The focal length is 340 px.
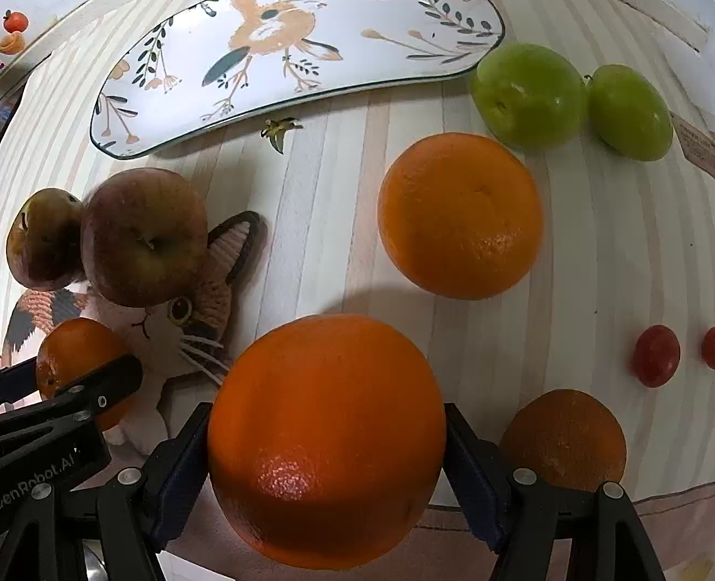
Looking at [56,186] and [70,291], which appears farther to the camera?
[56,186]

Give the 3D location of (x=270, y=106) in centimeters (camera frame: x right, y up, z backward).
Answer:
(-3.9, 8.8, -13.8)

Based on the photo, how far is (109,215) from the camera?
10.3 cm

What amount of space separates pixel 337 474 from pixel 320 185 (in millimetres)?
130

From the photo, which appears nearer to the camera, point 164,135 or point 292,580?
point 292,580

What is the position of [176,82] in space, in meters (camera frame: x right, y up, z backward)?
(-0.120, 0.149, -0.177)

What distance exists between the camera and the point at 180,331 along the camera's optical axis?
153 mm

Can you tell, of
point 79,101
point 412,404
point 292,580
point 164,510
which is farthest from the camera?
point 79,101

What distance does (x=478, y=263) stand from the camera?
0.102 meters

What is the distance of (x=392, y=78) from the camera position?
0.151 m

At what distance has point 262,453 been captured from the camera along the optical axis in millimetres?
71

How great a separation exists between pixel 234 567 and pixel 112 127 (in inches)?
11.15

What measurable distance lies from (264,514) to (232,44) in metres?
0.260

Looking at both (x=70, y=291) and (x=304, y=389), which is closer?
(x=304, y=389)

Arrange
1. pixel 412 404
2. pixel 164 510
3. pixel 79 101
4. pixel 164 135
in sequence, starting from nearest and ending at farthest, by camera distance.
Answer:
pixel 164 510 → pixel 412 404 → pixel 164 135 → pixel 79 101

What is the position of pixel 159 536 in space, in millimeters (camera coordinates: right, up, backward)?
(-41, -52, -48)

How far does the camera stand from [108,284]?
10.9cm

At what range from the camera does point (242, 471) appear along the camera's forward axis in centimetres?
7.1

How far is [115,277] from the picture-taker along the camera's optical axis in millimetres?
108

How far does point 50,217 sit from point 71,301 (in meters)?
0.068

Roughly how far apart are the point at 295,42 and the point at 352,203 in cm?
12.5

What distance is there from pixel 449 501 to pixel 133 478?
12.7 centimetres

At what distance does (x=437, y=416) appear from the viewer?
3.38 inches
